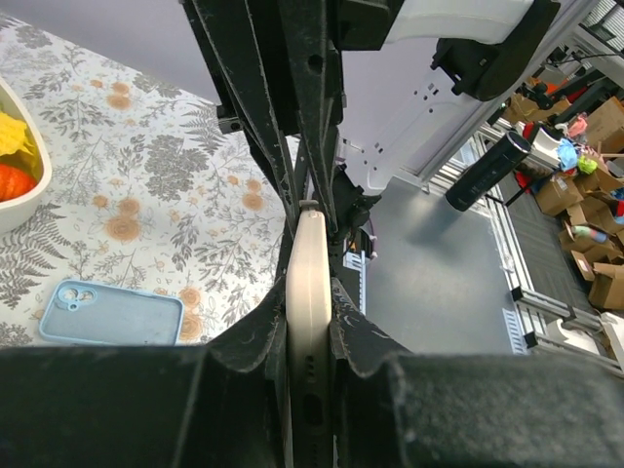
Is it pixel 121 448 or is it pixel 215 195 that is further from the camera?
pixel 215 195

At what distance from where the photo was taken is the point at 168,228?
0.574 m

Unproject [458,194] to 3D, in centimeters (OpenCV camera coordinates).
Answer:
(35.4, -10.5, 92.2)

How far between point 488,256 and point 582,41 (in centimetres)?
52.3

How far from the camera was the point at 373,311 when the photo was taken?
646 millimetres

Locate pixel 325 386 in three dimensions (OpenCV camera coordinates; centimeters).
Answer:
(0.3, 3.8, 9.6)

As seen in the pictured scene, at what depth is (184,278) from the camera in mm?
539

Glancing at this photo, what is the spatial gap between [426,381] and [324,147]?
16.6cm

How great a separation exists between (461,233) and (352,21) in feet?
2.384

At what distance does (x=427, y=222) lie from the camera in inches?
33.94

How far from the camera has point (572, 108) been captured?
1.253 m

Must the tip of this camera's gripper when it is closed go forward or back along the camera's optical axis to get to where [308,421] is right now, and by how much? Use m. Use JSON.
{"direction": "back", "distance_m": 0.053}

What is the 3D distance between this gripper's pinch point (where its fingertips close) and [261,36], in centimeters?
12.3

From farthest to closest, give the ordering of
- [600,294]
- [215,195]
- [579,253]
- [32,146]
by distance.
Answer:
[579,253] → [600,294] → [215,195] → [32,146]

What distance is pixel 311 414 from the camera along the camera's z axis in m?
0.096

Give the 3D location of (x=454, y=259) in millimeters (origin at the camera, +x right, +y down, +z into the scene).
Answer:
(308, 49, 826)

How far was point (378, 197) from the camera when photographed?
59.4 centimetres

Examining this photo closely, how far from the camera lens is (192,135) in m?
0.710

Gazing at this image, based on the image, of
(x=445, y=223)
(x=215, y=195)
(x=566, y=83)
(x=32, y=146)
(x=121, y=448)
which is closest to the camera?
(x=121, y=448)

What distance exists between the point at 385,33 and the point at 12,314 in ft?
1.588

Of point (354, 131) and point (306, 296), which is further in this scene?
point (354, 131)

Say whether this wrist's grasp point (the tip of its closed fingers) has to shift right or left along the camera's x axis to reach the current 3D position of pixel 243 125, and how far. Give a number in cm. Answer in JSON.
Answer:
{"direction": "left", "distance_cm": 3.8}

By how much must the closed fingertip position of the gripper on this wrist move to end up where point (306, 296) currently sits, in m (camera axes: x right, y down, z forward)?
(0.000, -0.004, -0.050)

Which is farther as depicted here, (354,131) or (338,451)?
(354,131)

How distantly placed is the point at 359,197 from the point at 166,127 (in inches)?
15.22

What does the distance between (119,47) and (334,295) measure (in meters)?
0.880

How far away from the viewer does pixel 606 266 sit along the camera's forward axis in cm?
256.6
